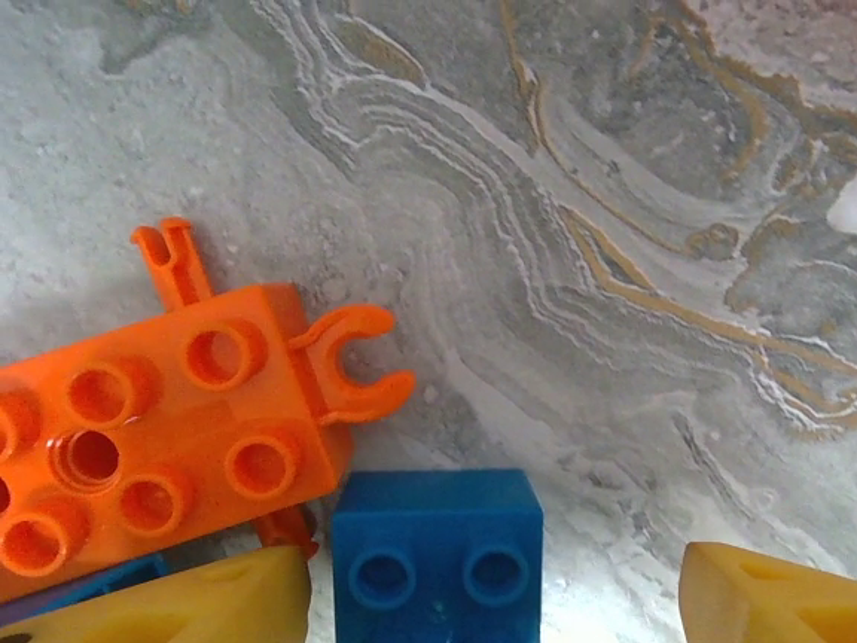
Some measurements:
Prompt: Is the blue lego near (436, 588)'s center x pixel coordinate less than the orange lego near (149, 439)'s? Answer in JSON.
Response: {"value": "no"}

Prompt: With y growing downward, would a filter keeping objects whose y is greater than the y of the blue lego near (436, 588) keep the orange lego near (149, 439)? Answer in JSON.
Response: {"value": "no"}

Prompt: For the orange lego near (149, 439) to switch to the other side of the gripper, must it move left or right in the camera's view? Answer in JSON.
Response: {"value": "right"}

